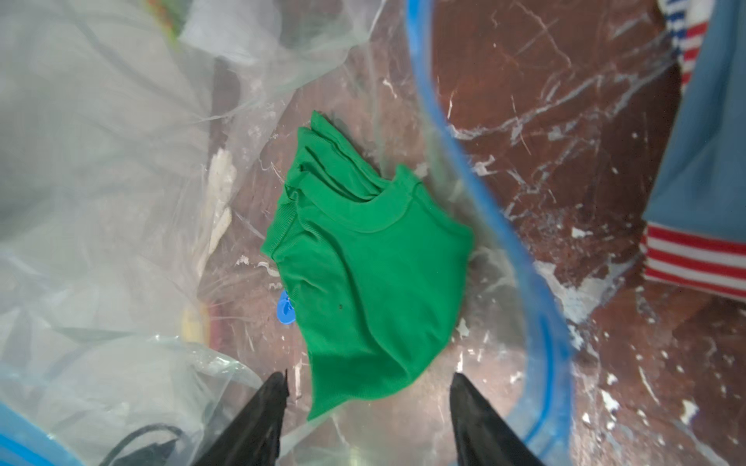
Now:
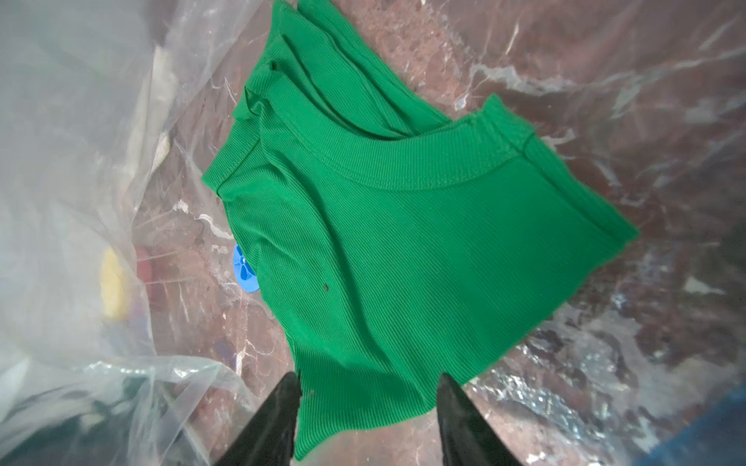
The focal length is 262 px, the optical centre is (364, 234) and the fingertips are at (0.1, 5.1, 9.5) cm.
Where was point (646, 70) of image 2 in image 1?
[522, 115]
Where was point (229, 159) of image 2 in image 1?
[277, 232]
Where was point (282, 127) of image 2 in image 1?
[311, 205]
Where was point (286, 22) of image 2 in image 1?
[306, 139]
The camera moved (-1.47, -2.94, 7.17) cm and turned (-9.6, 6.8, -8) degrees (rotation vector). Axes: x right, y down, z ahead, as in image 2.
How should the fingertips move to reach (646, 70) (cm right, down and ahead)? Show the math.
Match in image 1: (522, 115)
Lens distortion: small
Without the rotation = (522, 115) rotated by (9.6, -6.8, 8) degrees = (511, 90)
Disparity in x = 511 - 646 = -135 px
Pixels from centre = 511 - 364 = 147 px
Depth = (focal length · move right - pixels from centre · move ahead) / disparity = (262 · (-1.47) - 147 · 7.17) / (-135) = (-385.14 - 1053.99) / (-135) = -1439.13 / (-135) = 10.7 cm
Right of the camera ≈ 11.5 cm
Down from the camera ≈ -6.3 cm
Offset = (right, down, depth) - fingertips = (11.5, -6.3, 10.7) - (0.1, 5.1, 9.5) = (11.4, -11.4, 1.2) cm
Between the fingers? no
